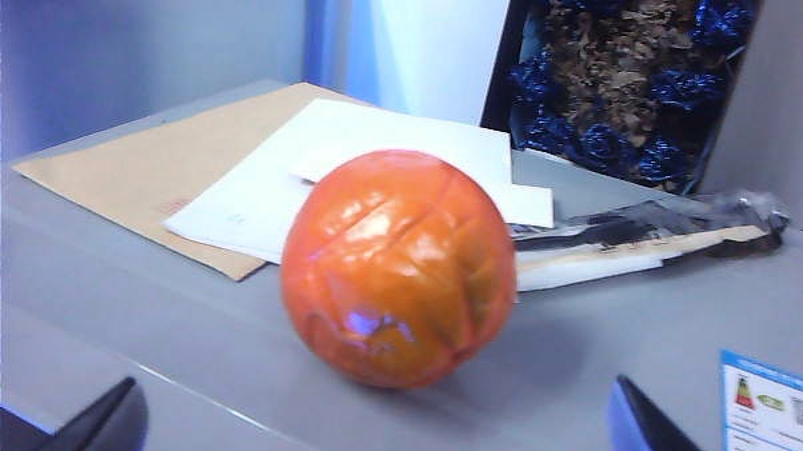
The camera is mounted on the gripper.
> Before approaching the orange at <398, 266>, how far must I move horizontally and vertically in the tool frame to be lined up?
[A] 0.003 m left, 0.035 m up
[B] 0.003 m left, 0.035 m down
[B] 0.003 m left, 0.035 m down
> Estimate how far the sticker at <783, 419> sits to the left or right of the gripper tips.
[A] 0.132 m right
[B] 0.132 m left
[A] 0.132 m right
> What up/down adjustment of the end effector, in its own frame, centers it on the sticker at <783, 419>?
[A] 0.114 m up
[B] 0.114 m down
[B] 0.114 m down
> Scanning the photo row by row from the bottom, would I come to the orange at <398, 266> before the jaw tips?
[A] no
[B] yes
[A] no
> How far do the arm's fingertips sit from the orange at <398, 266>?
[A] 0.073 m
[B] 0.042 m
[A] 0.073 m
